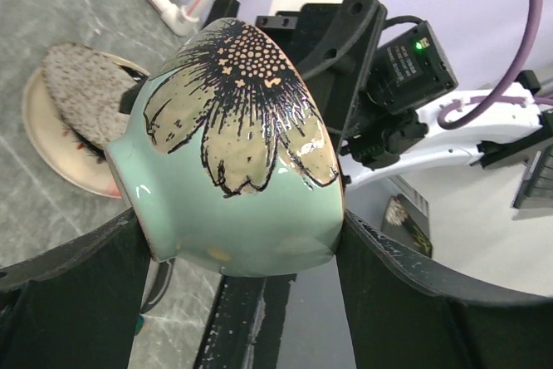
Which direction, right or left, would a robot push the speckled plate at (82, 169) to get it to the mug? right
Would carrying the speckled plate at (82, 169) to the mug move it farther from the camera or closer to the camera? closer
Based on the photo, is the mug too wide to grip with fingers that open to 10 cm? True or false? false
